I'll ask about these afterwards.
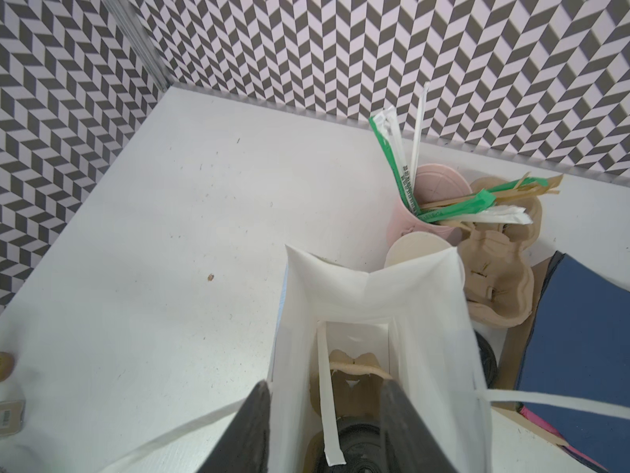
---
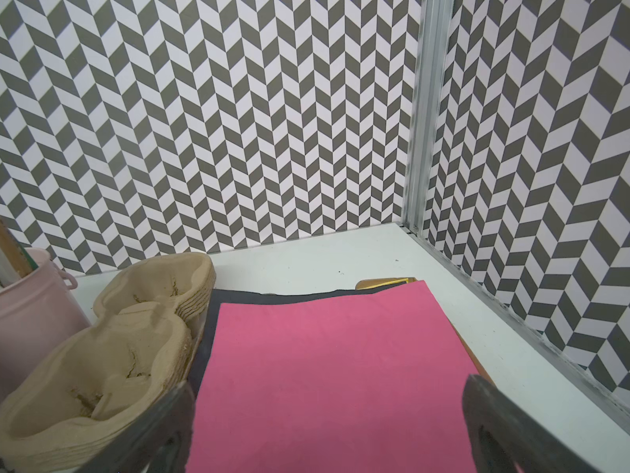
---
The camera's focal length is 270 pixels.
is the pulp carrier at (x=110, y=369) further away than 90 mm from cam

Yes.

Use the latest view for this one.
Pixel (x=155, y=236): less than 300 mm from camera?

No.

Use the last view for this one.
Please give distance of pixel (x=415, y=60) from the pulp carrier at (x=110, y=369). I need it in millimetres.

The distance is about 563 mm.

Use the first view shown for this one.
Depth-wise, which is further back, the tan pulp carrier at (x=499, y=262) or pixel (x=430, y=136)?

Pixel (x=430, y=136) is the more distant one.

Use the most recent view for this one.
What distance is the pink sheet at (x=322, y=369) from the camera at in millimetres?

About 195 mm.

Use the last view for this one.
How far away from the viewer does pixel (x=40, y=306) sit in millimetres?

Close to 212 mm.

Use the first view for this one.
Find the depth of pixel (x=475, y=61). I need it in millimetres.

Around 415 mm.

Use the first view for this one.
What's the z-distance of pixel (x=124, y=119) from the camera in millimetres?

The depth is 634 mm.

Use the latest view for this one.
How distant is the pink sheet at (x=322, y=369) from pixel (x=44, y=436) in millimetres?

172 mm

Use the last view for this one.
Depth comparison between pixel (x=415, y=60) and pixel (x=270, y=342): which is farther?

Pixel (x=415, y=60), by depth.

